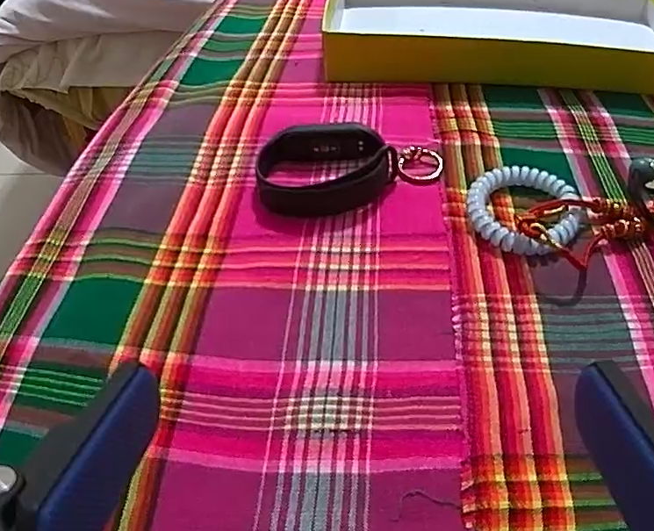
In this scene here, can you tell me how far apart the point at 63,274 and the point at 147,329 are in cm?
5.8

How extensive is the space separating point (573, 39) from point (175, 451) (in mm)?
386

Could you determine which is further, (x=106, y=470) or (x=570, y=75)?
(x=570, y=75)

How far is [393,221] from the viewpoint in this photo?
0.237m

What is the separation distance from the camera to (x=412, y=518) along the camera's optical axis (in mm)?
147

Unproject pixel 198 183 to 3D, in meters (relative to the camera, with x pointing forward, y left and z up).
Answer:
(0.264, 0.065, 0.040)

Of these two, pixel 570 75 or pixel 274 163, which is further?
pixel 570 75

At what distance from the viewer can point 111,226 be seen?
24.2cm

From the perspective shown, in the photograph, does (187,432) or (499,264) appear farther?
(499,264)

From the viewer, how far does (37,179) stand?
3.841 ft

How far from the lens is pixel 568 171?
0.253m

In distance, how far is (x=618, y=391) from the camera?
0.299 feet

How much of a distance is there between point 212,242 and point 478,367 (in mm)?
124

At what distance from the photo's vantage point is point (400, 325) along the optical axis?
0.651ft

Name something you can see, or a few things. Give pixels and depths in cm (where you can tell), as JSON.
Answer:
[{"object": "plaid-covered table", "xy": [285, 359], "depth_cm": 19.1}, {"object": "empty yellow box", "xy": [518, 65], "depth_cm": 30.0}, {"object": "pale blue coil bracelet", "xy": [520, 210]}, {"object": "black band", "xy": [318, 170]}, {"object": "small ring", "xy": [419, 166]}]

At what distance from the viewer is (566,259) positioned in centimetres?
21.3

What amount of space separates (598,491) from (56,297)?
220mm

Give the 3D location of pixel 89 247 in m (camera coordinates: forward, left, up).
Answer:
(0.233, 0.110, 0.006)
